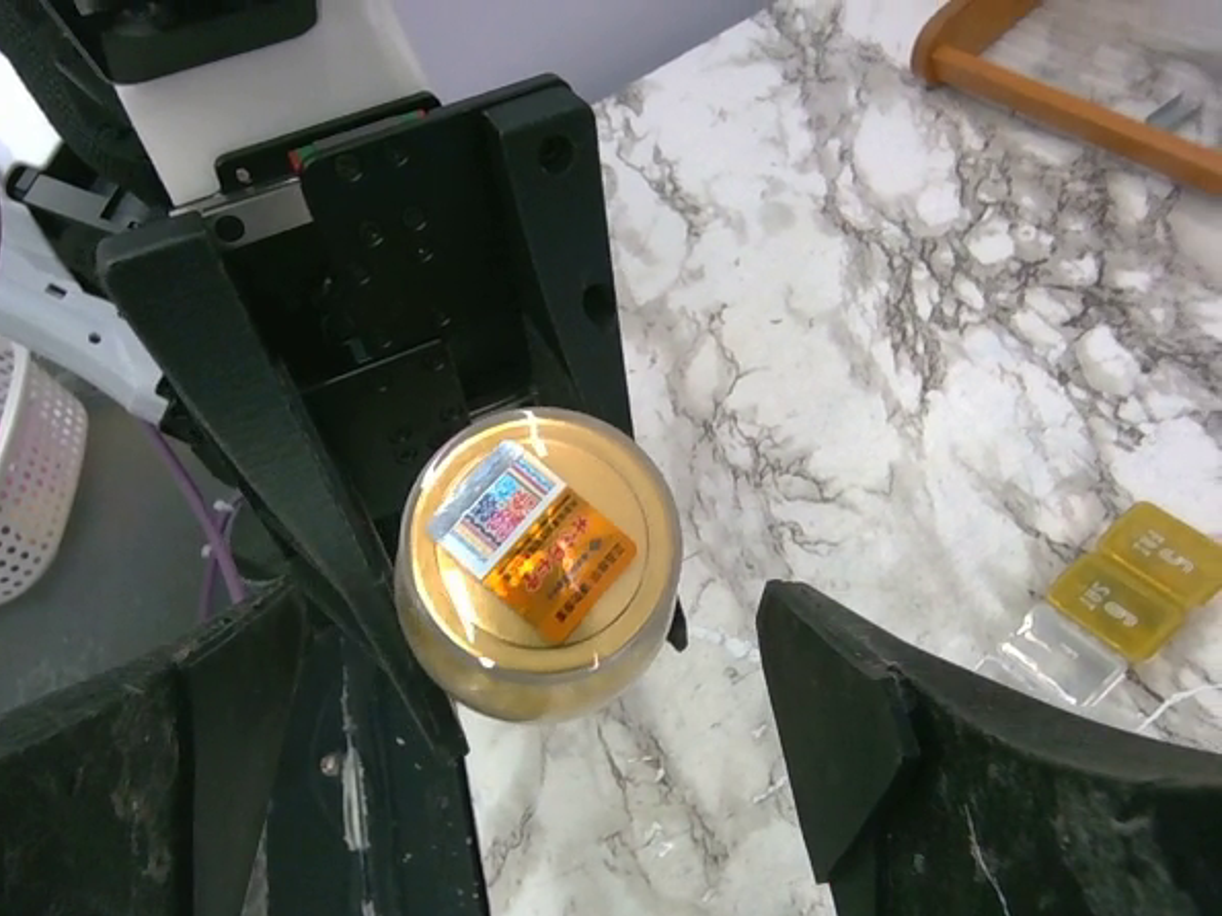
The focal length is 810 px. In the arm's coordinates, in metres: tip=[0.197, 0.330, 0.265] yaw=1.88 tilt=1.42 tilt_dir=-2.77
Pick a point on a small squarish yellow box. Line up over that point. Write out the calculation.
Small squarish yellow box: pixel (1134, 580)
Where the gripper would land: (531, 595)
Offset right in the picture ≈ 0.154 m
Offset up in the picture ≈ 0.066 m
Picture right, in the arm's axes = (cos(yaw), sin(yaw)) = (cos(1.88), sin(1.88)) = (-0.304, 0.953)
Picture up, in the arm's axes = (-sin(yaw), cos(yaw)) = (-0.953, -0.304)
Move = offset right × picture right + offset up × picture up = 0.154 × (-0.304, 0.953) + 0.066 × (-0.953, -0.304) = (-0.110, 0.127) m
Goal = tip + move = (0.197, 0.330) + (-0.110, 0.127) = (0.087, 0.457) m
Length of the move = √((-0.110)² + 0.127²) = 0.168 m
Lined up before the move (within 0.02 m)? 0.168 ≥ 0.02, so no
